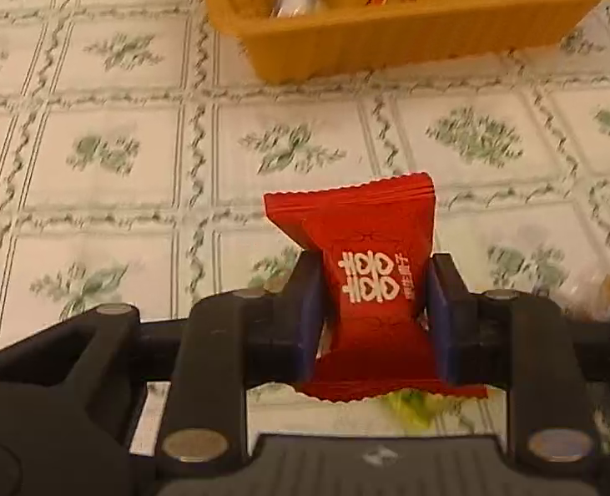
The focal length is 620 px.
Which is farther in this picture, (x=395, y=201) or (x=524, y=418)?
(x=395, y=201)

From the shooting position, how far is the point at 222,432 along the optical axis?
0.070m

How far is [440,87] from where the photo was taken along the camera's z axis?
1.174 ft

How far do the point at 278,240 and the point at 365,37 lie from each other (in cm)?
12.4

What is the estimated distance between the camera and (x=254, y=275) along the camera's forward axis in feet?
0.920

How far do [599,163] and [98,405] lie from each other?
1.047 feet

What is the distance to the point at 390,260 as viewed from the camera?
14.5 centimetres

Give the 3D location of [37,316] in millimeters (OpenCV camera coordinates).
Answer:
(-119, 35, 261)

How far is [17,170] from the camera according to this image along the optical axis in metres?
0.309

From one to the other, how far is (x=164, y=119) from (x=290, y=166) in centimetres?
7.8

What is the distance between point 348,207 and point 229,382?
0.083m

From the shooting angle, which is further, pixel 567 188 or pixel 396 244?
pixel 567 188

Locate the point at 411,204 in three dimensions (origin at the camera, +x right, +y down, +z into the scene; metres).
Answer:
(0.027, -0.011, 0.155)

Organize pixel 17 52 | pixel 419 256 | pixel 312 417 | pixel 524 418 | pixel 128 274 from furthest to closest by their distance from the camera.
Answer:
pixel 17 52
pixel 128 274
pixel 312 417
pixel 419 256
pixel 524 418

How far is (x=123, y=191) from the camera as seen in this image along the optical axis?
0.305 metres

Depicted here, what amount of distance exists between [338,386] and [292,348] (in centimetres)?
4.8

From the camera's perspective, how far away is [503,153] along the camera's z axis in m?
0.327

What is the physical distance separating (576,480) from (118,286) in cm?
24.1

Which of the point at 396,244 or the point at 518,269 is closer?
the point at 396,244

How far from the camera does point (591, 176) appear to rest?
0.317 m

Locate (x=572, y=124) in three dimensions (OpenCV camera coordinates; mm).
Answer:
(159, -70, 341)

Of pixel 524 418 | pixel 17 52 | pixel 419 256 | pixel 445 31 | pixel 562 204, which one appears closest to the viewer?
pixel 524 418

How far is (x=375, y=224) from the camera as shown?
0.497 ft
